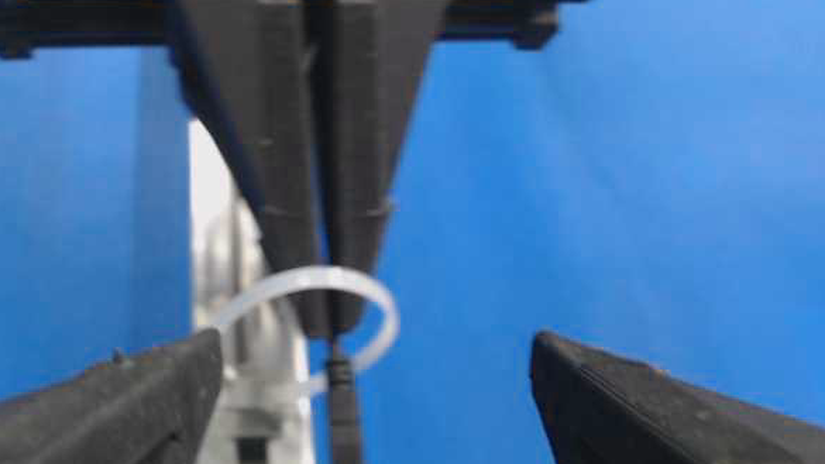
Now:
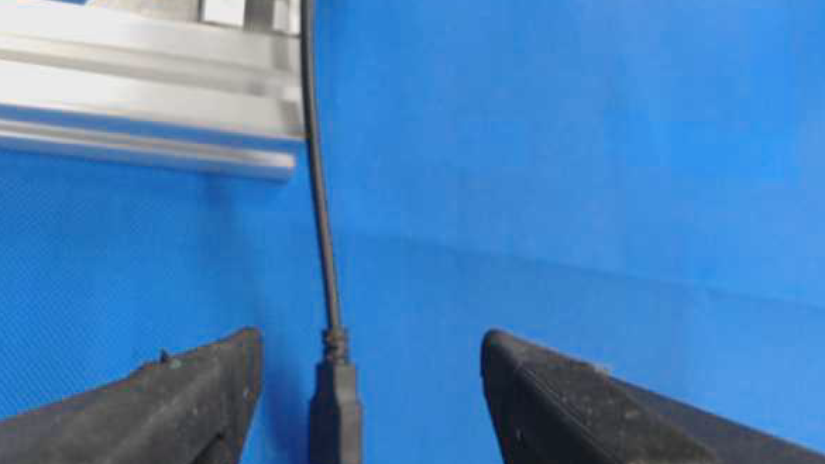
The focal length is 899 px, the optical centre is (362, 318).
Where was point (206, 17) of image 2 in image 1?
out of view
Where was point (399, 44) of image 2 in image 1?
[424, 435]
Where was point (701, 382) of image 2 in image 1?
out of view
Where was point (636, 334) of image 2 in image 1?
out of view
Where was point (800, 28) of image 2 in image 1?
out of view
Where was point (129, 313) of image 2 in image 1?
out of view
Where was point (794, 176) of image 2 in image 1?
out of view
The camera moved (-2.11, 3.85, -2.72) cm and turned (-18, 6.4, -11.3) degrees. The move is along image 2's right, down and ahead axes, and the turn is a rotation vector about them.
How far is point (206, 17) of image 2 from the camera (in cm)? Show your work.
In image 1: out of view, so can't triangulate
Depth ≈ 22.8 cm
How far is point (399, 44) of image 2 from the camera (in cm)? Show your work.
In image 1: (424, 435)
Lens distortion: small
Without the rotation = (424, 435) rotated by (18, -6.4, 11.3) degrees = (327, 152)
Shift in y = 152 - 44 = 108 px
Pixels from centre = 152 - 318 = -166 px
Depth = (focal length * move down - pixels from centre * move ahead) / shift = (899 * 3.85 - (-166) * (-2.72)) / 108 = (3461.15 - 451.52) / 108 = 3009.63 / 108 = 27.9 cm
